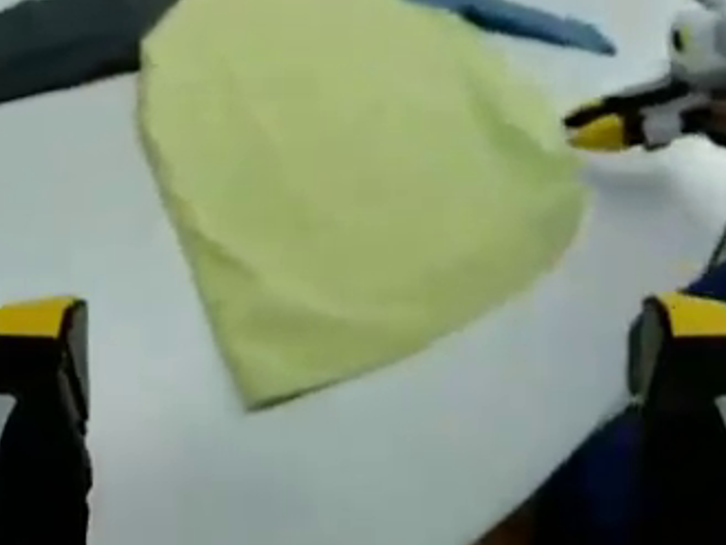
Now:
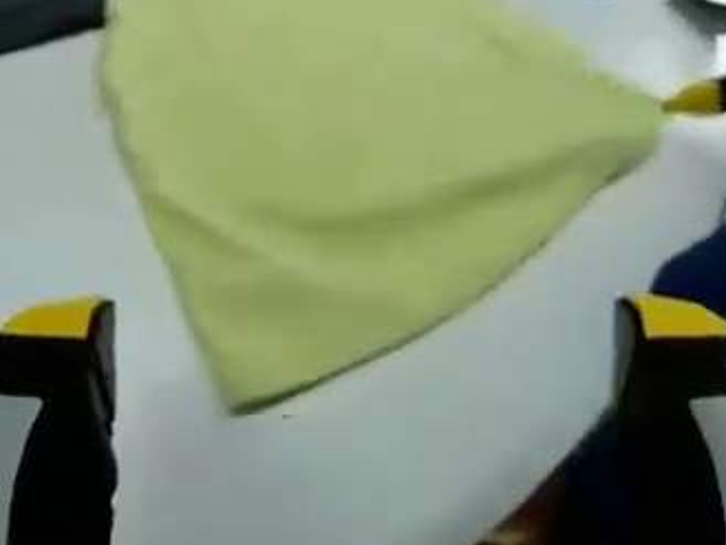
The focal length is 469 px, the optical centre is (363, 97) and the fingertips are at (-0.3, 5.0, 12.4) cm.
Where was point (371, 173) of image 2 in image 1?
[384, 225]
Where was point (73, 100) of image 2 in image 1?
[113, 140]
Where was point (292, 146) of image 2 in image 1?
[314, 198]
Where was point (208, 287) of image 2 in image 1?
[238, 316]
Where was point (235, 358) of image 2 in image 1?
[256, 370]
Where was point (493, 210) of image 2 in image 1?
[489, 263]
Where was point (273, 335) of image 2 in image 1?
[291, 348]
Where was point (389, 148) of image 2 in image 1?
[399, 205]
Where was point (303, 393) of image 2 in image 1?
[312, 398]
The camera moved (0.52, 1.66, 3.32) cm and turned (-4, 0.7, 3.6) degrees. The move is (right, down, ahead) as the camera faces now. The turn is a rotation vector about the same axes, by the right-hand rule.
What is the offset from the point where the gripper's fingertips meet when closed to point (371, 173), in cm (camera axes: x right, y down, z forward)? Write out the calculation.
Match in image 1: (384, 225)
Lens distortion: too large to triangulate
Depth: about 23.1 cm
Right of the camera = (x - centre x) * depth / focal length = (371 - 363) * 23.1 / 469 = 0.4 cm
Down from the camera = (y - centre y) * depth / focal length = (173 - 97) * 23.1 / 469 = 3.7 cm
From the fingertips = (right, down, depth) - fingertips = (0.4, 3.7, 23.1) - (-0.3, 5.0, 12.4) = (0.7, -1.3, 10.7) cm
Would closing now pinch that exact spot? no
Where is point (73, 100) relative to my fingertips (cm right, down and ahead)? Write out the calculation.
Match in image 1: (113, 140)
Lens distortion: too large to triangulate
Depth: about 21.7 cm
Right of the camera: about -15.6 cm
Down from the camera: about 0.2 cm
From the fingertips = (right, down, depth) - fingertips = (-15.6, 0.2, 21.7) - (-0.3, 5.0, 12.4) = (-15.3, -4.8, 9.3) cm
Would closing now pinch that exact spot? no
